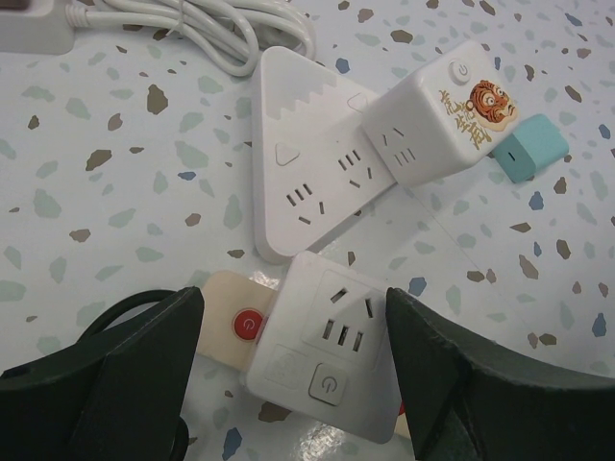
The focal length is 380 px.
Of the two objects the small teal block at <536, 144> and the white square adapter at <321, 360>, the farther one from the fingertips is the small teal block.
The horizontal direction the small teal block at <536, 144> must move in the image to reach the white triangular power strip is left.
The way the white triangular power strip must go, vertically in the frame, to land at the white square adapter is down.
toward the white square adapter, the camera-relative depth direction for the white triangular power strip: closer
